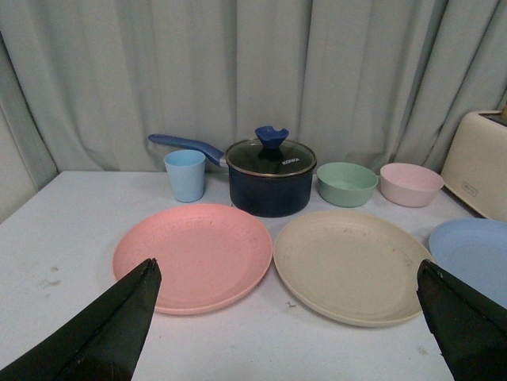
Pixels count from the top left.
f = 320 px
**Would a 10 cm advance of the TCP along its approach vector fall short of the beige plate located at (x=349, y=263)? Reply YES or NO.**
YES.

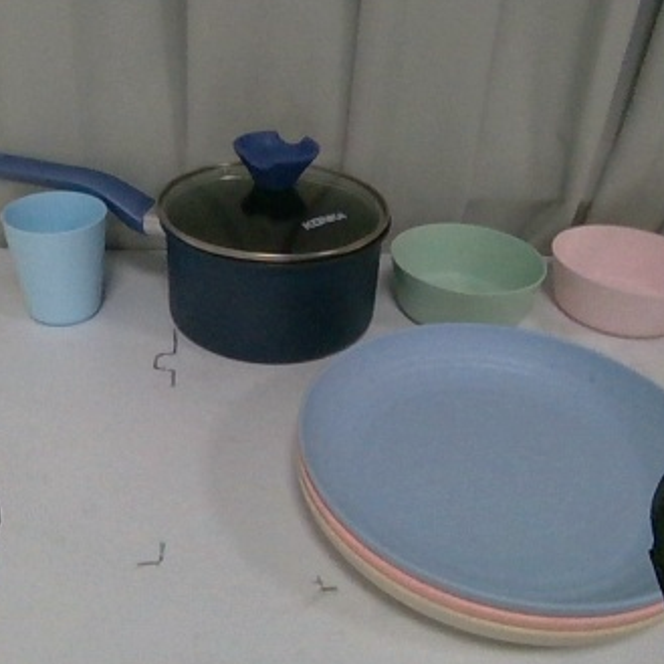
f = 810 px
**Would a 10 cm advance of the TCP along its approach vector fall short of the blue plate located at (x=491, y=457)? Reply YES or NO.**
YES.

